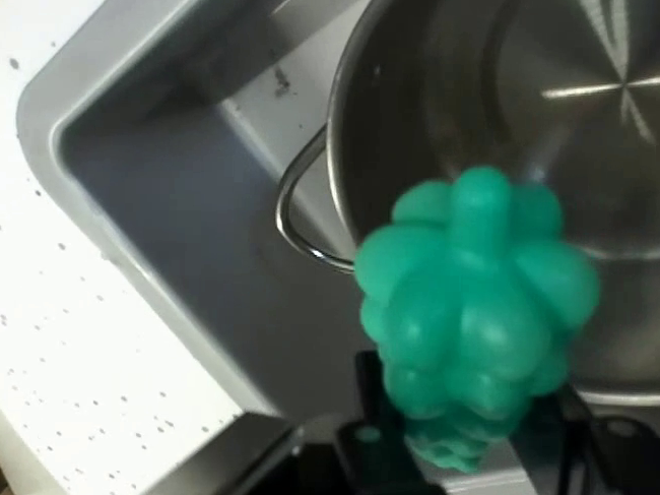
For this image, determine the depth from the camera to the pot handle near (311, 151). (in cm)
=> around 26 cm
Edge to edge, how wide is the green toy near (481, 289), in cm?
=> around 4 cm
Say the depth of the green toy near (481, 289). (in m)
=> around 0.13 m
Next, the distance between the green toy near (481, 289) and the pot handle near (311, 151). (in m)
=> around 0.14 m
